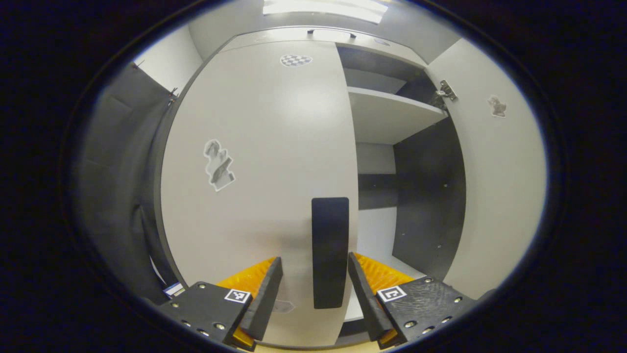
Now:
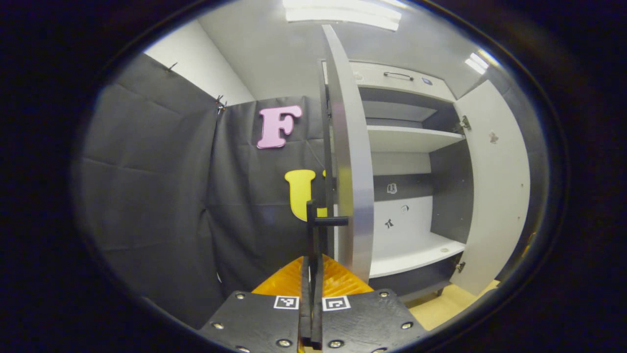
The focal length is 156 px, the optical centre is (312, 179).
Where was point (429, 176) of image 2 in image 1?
[393, 178]
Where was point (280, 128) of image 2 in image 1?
hidden
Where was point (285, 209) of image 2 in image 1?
hidden
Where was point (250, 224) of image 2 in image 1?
hidden
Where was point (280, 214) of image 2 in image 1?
hidden
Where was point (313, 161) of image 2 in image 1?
hidden
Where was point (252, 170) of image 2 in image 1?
hidden
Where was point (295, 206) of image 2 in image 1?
hidden
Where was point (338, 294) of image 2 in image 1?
on the gripper
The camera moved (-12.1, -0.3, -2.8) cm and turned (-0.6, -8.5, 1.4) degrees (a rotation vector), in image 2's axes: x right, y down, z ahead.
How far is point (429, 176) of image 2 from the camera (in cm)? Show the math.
Match in image 1: (393, 178)
Lens distortion: too large to triangulate
Depth ≈ 62.8 cm
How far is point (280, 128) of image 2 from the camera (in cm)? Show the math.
Match in image 1: hidden, so can't triangulate
Depth ≈ 93.4 cm
